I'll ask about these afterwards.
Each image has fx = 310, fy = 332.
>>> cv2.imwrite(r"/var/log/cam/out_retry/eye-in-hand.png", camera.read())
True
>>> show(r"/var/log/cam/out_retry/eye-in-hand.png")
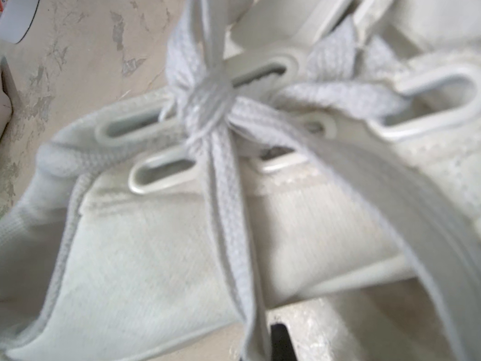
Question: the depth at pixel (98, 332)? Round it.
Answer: Pixel (98, 332) sits 9 centimeters from the camera.

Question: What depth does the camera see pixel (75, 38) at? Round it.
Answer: The depth at pixel (75, 38) is 29 centimeters.

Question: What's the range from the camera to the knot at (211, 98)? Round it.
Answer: From where the picture was taken, the knot at (211, 98) is about 8 centimeters away.

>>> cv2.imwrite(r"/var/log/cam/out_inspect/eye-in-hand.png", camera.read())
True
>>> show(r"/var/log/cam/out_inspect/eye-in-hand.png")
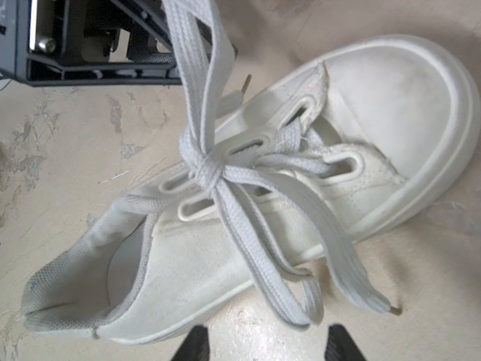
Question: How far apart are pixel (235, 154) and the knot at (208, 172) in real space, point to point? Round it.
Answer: The 3D distance between pixel (235, 154) and the knot at (208, 172) comes to 2 centimeters.

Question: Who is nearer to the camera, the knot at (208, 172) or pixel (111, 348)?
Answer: Between the knot at (208, 172) and pixel (111, 348), the one closer to the camera is the knot at (208, 172).

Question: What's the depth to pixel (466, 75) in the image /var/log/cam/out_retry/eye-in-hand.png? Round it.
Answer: From the look of it, pixel (466, 75) in the image /var/log/cam/out_retry/eye-in-hand.png is 6 centimeters from the camera.

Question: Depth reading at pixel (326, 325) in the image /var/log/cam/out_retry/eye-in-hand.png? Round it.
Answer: Pixel (326, 325) in the image /var/log/cam/out_retry/eye-in-hand.png lies at roughly 12 centimeters from the camera.

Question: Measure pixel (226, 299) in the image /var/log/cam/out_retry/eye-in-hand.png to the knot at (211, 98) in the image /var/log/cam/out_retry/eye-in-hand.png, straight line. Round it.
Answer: Pixel (226, 299) in the image /var/log/cam/out_retry/eye-in-hand.png and the knot at (211, 98) in the image /var/log/cam/out_retry/eye-in-hand.png are 5 centimeters apart.

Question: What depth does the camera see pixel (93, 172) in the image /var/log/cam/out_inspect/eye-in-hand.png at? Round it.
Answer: The camera sees pixel (93, 172) in the image /var/log/cam/out_inspect/eye-in-hand.png at a depth of 30 centimeters.

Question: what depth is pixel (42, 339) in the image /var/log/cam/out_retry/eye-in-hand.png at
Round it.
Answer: Pixel (42, 339) in the image /var/log/cam/out_retry/eye-in-hand.png sits 10 centimeters from the camera.

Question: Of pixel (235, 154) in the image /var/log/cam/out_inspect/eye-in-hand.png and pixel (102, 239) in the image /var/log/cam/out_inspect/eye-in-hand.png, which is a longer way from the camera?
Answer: Of the pair pixel (235, 154) in the image /var/log/cam/out_inspect/eye-in-hand.png and pixel (102, 239) in the image /var/log/cam/out_inspect/eye-in-hand.png, the one farther out is pixel (102, 239) in the image /var/log/cam/out_inspect/eye-in-hand.png.

